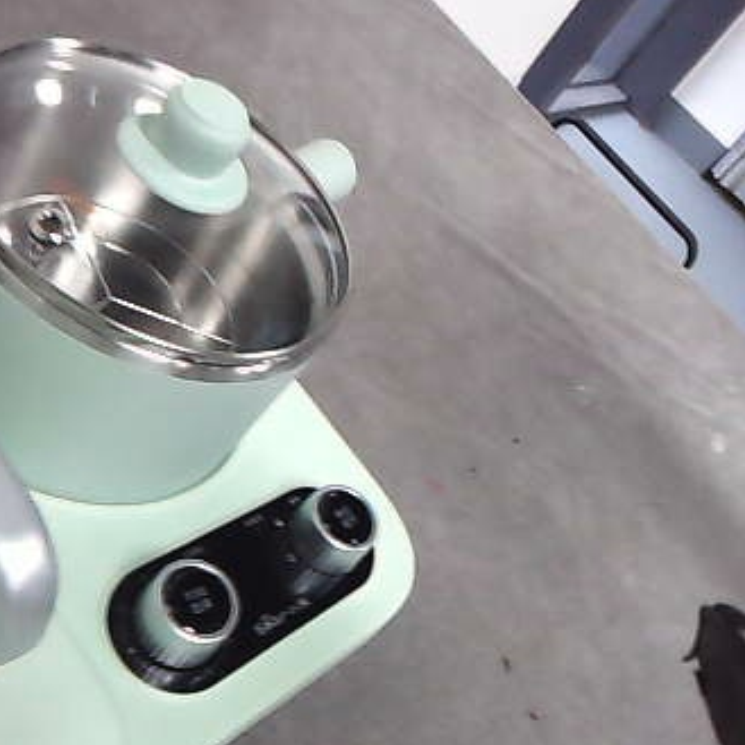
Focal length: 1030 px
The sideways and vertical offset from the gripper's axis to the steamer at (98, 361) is 7.4cm to the left and 3.3cm down.
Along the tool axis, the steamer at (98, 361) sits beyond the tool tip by 20.3cm.
